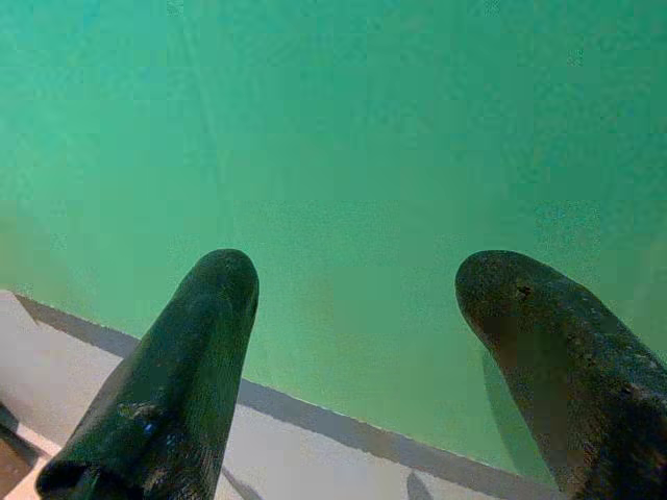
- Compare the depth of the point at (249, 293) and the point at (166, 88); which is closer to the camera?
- The point at (249, 293).
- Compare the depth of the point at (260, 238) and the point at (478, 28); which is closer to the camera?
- The point at (478, 28).
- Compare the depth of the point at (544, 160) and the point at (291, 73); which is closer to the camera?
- The point at (544, 160).
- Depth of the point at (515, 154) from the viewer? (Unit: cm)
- It's about 11.3 cm away.
